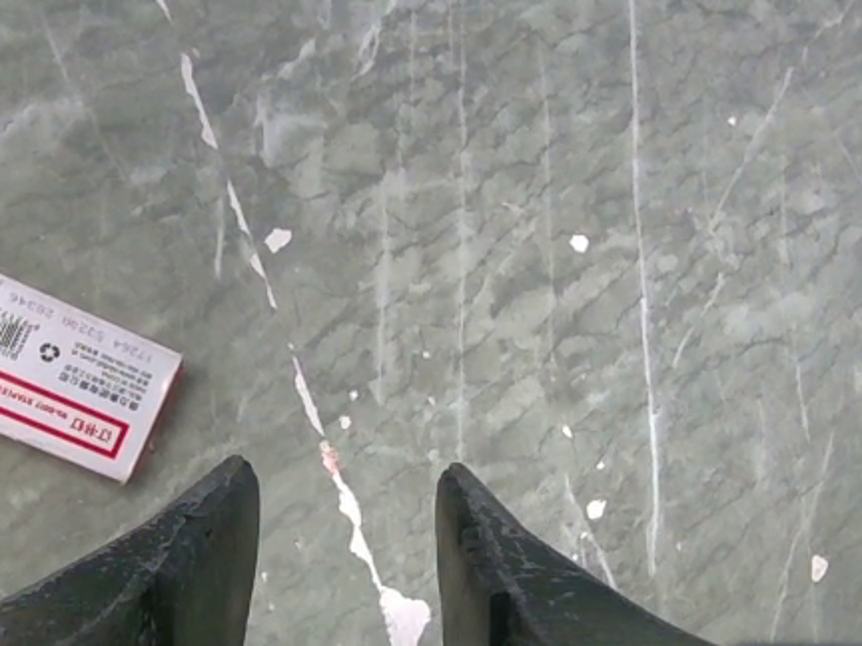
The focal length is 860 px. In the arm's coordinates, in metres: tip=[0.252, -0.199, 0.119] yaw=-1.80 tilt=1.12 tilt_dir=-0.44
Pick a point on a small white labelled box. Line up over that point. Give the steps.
Small white labelled box: at (22, 361)
Spot straight below the gripper: (211, 497)
Error right in the picture ≈ -0.054 m
Error up in the picture ≈ 0.032 m
Picture right, in the arm's axes = (cos(yaw), sin(yaw)) = (cos(-1.80), sin(-1.80)) = (-0.227, -0.974)
Picture up, in the arm's axes = (-sin(yaw), cos(yaw)) = (0.974, -0.227)
Move = error right * picture right + error up * picture up = -0.054 * (-0.227, -0.974) + 0.032 * (0.974, -0.227) = (0.043, 0.045) m
New position = tip + move = (0.252, -0.199) + (0.043, 0.045) = (0.295, -0.154) m
Length of the move = sqrt(0.043^2 + 0.045^2) = 0.062 m
Already lined up (within 0.02 m)? 0.062 >= 0.02, so no
